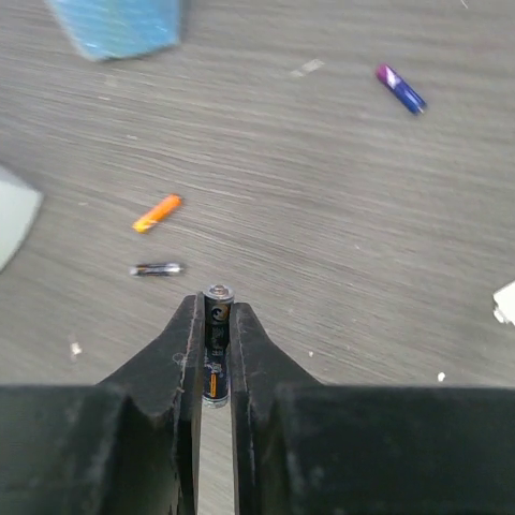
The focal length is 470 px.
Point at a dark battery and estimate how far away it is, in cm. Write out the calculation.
Position in the image: (216, 315)
Edges: (218, 285), (218, 407)
Span in pixels = 407 - 285 = 122 px
True span ≈ 3.6 cm
Distance = focal length · true span / span in pixels = 470 · 3.6 / 122 = 13.9 cm
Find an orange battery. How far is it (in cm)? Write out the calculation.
Position in the image: (168, 204)
Edges: (136, 230), (179, 196)
Span in pixels = √((179 - 136)² + (230 - 196)²) = 55 px
True span ≈ 4.4 cm
Distance = focal length · true span / span in pixels = 470 · 4.4 / 55 = 37.6 cm
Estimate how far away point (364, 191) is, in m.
0.321
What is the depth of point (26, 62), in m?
0.482
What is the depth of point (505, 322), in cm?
27.3
